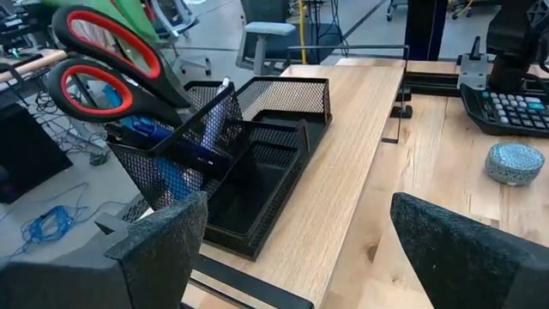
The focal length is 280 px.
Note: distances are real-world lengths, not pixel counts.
Q1. Point (85,140) and point (283,275): distance? No need to be exact.
A1. about 2.5 m

Q2. How far from the camera would you say point (489,189) is? No need to be exact.
A2. about 0.4 m

Q3. Which object has the greater depth, point (283,275) or point (85,140)?
A3. point (85,140)

Q4. How far back from the lens is point (40,28)? No need to be exact.
A4. about 1.9 m

